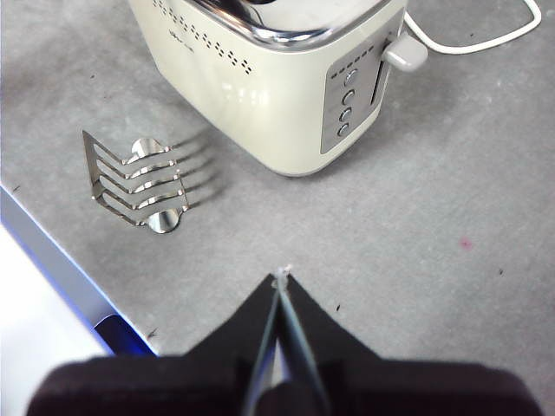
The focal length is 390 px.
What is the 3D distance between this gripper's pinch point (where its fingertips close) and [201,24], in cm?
22.1

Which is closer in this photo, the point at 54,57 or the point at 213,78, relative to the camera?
the point at 213,78

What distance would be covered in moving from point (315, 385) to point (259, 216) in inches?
12.41

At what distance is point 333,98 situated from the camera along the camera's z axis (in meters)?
0.300

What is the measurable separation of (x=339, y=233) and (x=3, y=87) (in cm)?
44.3

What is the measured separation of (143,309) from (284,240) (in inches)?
5.62

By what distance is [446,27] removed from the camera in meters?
0.486

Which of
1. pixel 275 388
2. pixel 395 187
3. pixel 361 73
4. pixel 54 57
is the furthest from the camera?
pixel 54 57

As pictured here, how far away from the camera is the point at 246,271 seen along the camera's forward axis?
0.364m

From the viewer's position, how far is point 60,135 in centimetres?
44.1

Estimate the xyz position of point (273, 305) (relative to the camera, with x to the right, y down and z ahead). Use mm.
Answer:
(-3, 26, 105)

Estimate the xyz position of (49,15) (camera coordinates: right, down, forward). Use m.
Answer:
(-0.318, -0.260, 0.530)

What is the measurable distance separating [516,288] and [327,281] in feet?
0.544

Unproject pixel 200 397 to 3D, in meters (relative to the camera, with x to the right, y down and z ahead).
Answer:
(-0.011, 0.026, 0.053)

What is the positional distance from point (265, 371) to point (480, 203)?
0.351m

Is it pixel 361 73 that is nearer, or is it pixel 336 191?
pixel 361 73

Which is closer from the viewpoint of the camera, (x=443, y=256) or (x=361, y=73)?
(x=361, y=73)

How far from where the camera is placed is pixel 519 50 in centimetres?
46.5

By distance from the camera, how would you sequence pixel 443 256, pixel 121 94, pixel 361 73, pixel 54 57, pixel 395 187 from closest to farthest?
1. pixel 361 73
2. pixel 443 256
3. pixel 395 187
4. pixel 121 94
5. pixel 54 57

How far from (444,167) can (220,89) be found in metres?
0.237

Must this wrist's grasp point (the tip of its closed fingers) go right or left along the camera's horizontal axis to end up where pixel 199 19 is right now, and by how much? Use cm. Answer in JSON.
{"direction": "left", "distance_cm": 6.0}

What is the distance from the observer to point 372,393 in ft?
0.176

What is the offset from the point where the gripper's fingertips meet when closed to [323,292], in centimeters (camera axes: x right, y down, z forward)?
(3.6, 5.2, 22.0)

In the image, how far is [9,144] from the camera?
17.29 inches

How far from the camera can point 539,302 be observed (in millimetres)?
341

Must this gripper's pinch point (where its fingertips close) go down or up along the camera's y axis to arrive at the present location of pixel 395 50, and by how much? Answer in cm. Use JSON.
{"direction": "up", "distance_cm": 14.2}

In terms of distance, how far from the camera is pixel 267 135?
338 mm
